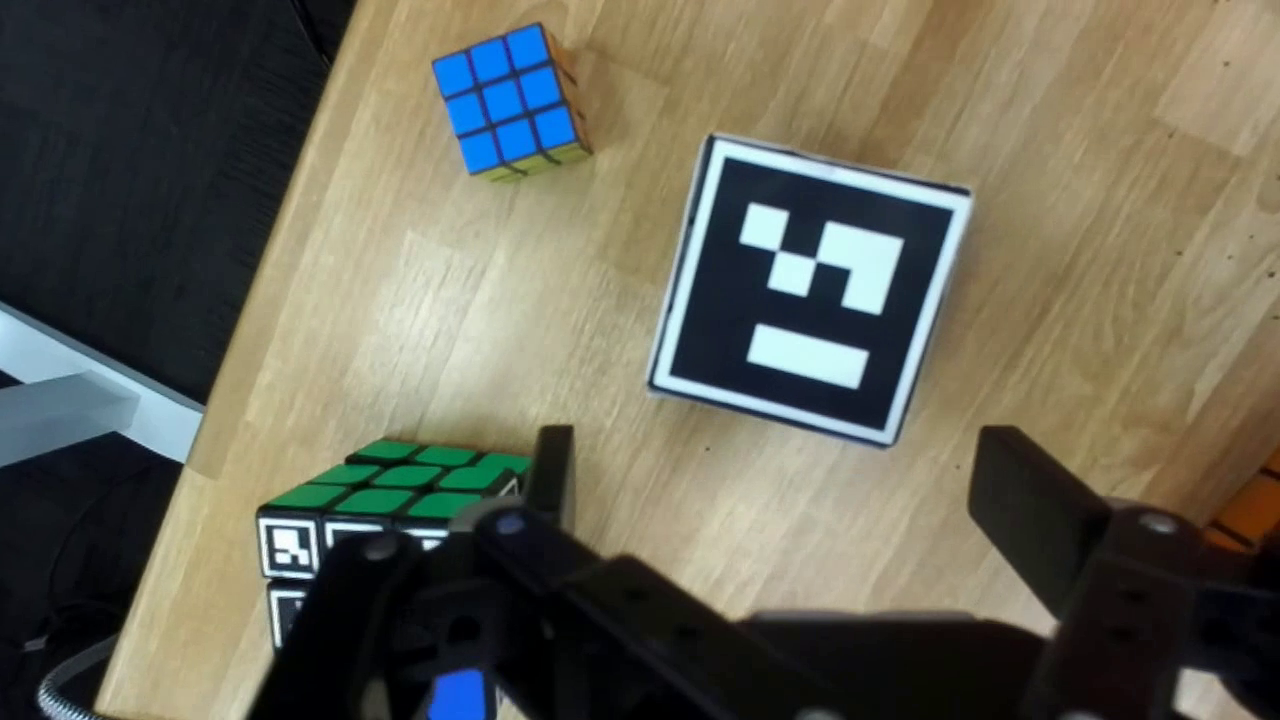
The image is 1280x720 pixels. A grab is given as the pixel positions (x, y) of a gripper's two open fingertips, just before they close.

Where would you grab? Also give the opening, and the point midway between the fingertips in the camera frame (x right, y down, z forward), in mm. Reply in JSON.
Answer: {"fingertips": [[633, 243], [949, 321]], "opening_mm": 75, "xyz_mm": [35, -19, 170]}

